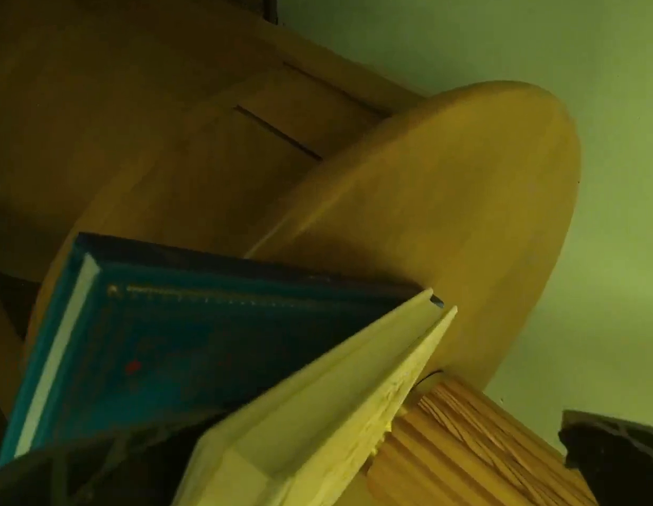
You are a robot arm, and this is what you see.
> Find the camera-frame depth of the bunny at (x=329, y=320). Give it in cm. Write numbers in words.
not in frame
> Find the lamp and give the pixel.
no lamp visible
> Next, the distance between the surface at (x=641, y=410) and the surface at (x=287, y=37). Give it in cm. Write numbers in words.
sixty-four centimetres
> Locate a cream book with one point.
(x=236, y=500)
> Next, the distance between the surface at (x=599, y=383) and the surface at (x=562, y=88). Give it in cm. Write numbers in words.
forty-one centimetres
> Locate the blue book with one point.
(x=177, y=353)
